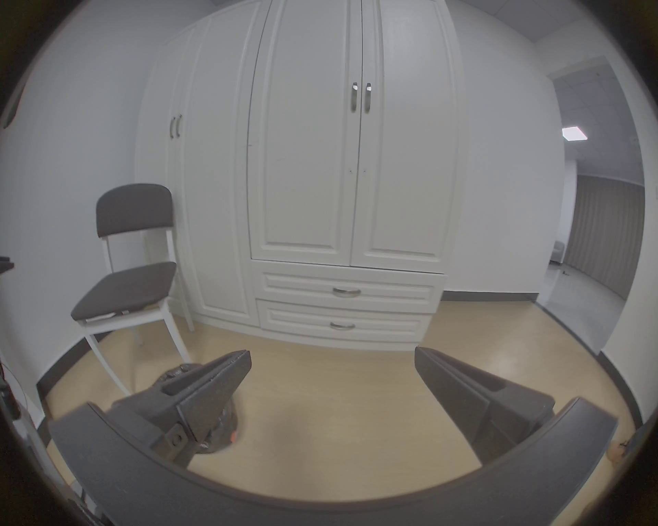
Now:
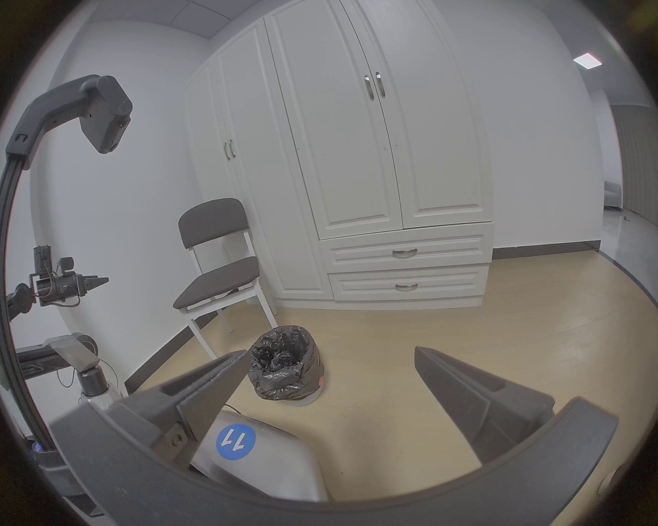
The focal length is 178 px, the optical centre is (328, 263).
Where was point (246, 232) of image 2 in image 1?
[169, 231]
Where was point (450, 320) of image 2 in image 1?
[384, 365]
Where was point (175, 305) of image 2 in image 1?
[73, 313]
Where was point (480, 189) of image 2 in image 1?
[441, 239]
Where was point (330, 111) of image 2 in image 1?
[300, 111]
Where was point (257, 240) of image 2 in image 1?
[181, 243]
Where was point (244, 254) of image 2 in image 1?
[164, 257]
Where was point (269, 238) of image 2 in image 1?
[195, 244]
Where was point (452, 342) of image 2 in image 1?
[385, 390]
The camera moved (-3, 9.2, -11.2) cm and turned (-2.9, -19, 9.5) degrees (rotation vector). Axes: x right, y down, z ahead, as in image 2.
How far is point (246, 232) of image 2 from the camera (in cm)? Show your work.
Match in image 1: (169, 231)
Lens distortion: too large to triangulate
Estimated depth ≈ 94.9 cm
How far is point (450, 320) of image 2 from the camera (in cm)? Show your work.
Match in image 1: (384, 365)
Lens distortion: too large to triangulate
Estimated depth ≈ 73.0 cm
